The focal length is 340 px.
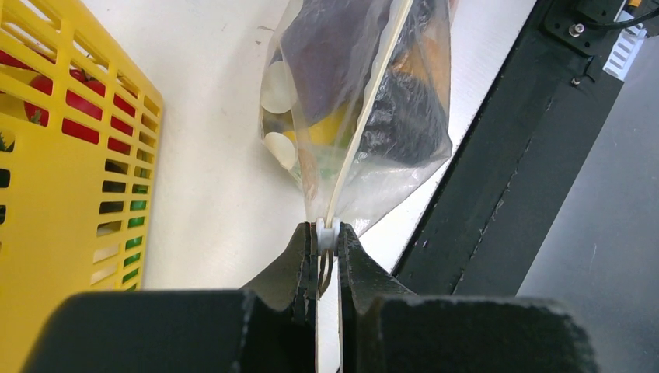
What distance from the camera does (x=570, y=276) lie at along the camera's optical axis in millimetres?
375

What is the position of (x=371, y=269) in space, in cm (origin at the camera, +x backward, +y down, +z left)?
(-9.2, 2.2, -1.0)

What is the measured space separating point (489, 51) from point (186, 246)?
0.377 m

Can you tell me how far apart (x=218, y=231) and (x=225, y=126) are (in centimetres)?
10.5

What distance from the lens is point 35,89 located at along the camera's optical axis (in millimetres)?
150

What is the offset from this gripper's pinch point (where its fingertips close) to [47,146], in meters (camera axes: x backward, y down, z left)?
(-0.012, -0.040, 0.137)

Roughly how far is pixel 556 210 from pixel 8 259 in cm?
45.2

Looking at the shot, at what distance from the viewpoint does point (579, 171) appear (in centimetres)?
37.6

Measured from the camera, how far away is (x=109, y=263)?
0.243 meters

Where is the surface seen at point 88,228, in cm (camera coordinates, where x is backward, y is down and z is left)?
(-20.8, 2.4, 15.4)

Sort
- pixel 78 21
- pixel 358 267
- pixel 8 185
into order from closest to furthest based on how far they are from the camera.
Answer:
pixel 358 267, pixel 8 185, pixel 78 21

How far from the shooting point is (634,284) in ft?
1.257

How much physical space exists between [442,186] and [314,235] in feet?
0.875

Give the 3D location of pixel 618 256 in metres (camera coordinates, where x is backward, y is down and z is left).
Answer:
(-0.381, 0.076, -0.326)

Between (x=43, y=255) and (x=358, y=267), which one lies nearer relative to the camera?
(x=358, y=267)

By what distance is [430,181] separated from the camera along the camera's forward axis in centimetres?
35.8

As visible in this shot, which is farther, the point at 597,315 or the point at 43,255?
the point at 597,315

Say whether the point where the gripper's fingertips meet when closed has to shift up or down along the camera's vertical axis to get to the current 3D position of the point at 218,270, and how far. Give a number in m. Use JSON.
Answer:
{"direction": "down", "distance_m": 0.061}

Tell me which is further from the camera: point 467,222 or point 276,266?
point 467,222

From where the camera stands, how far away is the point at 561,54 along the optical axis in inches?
14.65

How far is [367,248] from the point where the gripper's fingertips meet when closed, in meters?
0.207

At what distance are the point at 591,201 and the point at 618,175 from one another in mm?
46

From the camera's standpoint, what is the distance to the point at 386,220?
35.1cm

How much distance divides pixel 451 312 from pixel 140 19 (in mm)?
396

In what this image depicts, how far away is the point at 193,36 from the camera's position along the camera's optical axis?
32.9cm

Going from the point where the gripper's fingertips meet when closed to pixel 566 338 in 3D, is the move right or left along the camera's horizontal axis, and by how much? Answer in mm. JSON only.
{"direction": "right", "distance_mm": 24}

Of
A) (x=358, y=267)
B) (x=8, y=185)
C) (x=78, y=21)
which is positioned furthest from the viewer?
(x=78, y=21)
